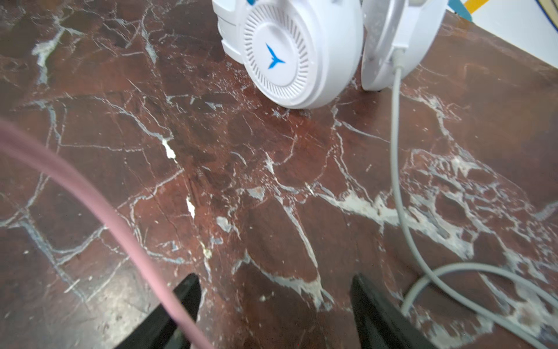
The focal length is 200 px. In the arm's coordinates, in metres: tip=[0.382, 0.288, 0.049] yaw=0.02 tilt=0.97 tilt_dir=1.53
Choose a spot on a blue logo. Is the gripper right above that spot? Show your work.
Blue logo: at (276, 60)
Going straight down, the gripper lands at: (267, 283)
Gap right in the image ≈ 0.002 m
Gap up in the image ≈ 0.129 m
Image right, in the arm's axes = (cos(yaw), sin(yaw)) = (cos(0.02), sin(0.02)) = (1.000, 0.020)
Image up, in the arm's axes = (-sin(yaw), cos(yaw)) = (-0.020, 1.000)
Move = gap right × image right + gap up × image up = 0.002 × (1.000, 0.020) + 0.129 × (-0.020, 1.000) = (-0.001, 0.129) m
Goal = tip + move = (0.382, 0.288) + (-0.001, 0.129) = (0.381, 0.417) m
Length of the move = √((-0.001)² + 0.129²) = 0.129 m
Lined up (within 0.02 m)? 0.129 ≥ 0.02, so no
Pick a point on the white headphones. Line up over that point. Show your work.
White headphones: at (295, 41)
Going straight down, the gripper lands at: (267, 283)
Gap right in the image ≈ 0.011 m
Gap up in the image ≈ 0.122 m
Image right, in the arm's axes = (cos(yaw), sin(yaw)) = (cos(0.02), sin(0.02)) = (1.000, 0.020)
Image up, in the arm's axes = (-sin(yaw), cos(yaw)) = (-0.020, 1.000)
Move = gap right × image right + gap up × image up = 0.011 × (1.000, 0.020) + 0.122 × (-0.020, 1.000) = (0.009, 0.122) m
Goal = tip + move = (0.382, 0.288) + (0.009, 0.122) = (0.391, 0.410) m
Length of the move = √(0.009² + 0.122²) = 0.122 m
Lined up already (within 0.02 m)? 0.122 ≥ 0.02, so no
